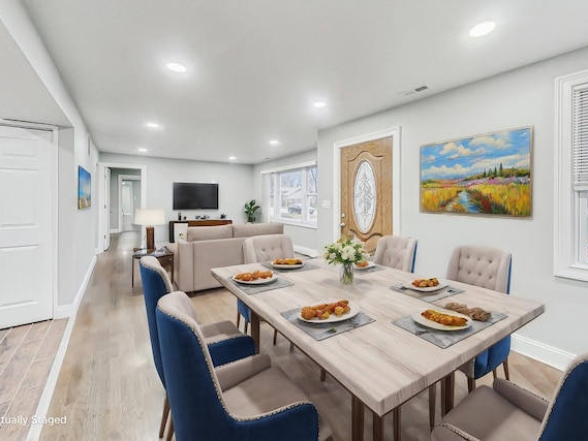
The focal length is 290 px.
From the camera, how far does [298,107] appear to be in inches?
143

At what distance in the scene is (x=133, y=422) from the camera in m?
1.74

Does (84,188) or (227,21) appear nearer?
(227,21)

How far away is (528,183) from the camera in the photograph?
239 centimetres

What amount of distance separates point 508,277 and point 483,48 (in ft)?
5.50

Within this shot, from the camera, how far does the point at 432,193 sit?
3.09m

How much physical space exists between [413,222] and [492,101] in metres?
1.37

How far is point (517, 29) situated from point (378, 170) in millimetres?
1933

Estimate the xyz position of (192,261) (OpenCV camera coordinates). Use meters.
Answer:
(-1.35, 0.55, 3.99)

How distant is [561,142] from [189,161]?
304 inches

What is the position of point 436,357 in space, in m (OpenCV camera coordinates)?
(0.47, 0.45, 0.95)

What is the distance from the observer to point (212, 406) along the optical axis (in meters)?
0.86

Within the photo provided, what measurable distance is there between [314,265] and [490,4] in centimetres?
200

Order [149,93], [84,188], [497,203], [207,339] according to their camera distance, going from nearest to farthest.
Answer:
[207,339]
[497,203]
[149,93]
[84,188]

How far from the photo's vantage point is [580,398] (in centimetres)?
69

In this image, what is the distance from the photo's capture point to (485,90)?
267 centimetres

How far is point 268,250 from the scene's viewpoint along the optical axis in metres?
2.75

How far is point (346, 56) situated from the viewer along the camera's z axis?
7.63 ft

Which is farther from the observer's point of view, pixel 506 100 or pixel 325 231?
pixel 325 231

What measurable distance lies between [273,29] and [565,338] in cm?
317

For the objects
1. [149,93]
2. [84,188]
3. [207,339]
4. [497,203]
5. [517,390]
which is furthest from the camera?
[84,188]

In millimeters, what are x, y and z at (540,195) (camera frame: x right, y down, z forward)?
(2012, -203, 2339)

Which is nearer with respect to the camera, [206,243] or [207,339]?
[207,339]
